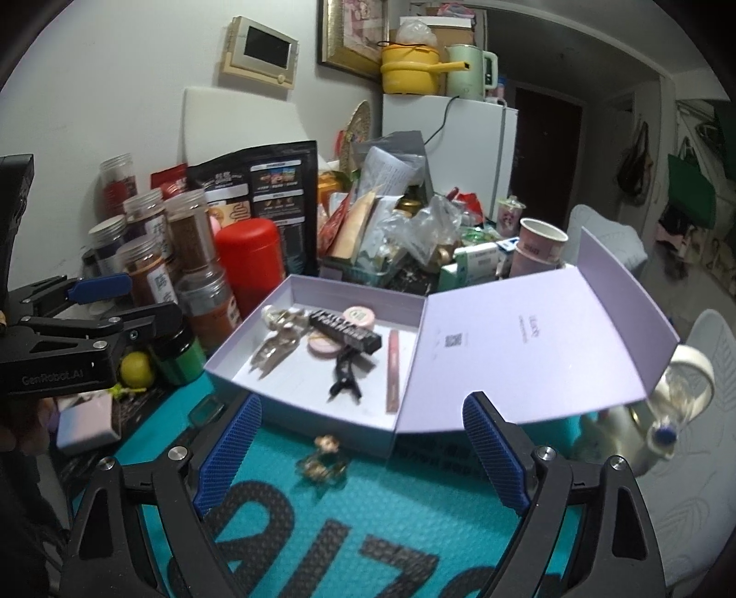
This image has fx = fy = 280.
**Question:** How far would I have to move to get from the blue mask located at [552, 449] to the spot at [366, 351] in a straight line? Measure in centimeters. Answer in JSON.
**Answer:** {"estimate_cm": null}

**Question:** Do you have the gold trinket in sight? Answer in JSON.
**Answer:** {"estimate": true}

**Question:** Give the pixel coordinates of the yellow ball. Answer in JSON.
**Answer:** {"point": [136, 368]}

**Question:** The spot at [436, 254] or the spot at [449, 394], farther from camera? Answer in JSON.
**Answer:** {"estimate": "spot at [436, 254]"}

